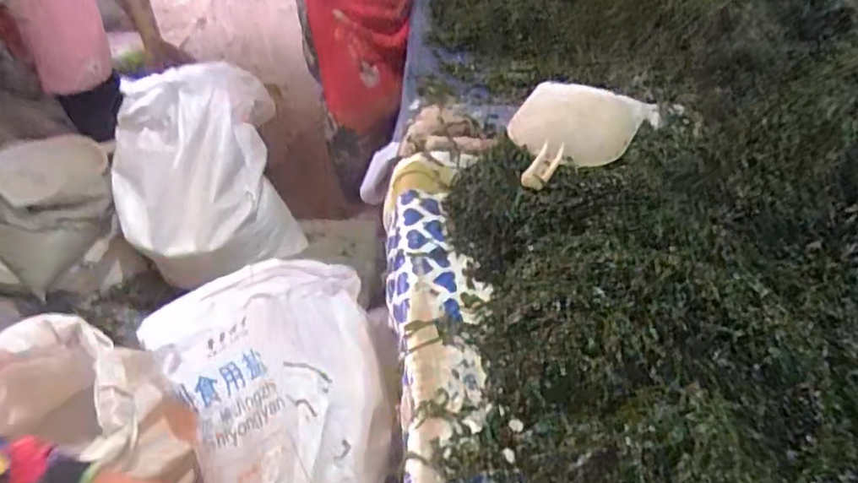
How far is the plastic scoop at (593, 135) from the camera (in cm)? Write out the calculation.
Edge pixels: (521, 175), (660, 124)
True span ≈ 23.1 cm
Span in the image = sqrt((660 - 521)^2 + (175 - 124)^2) = 148 px
Focal length ≈ 610 px
Distance = focal length * true span / span in the image = 610 * 23.1 / 148 = 95.2 cm
